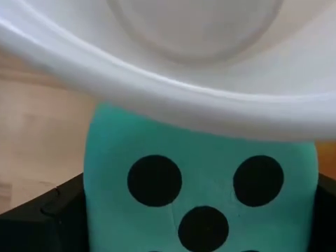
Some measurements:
Input: Range to the teal die at (201, 192) in centimetres? Leave out the unit.
Output: 6.7
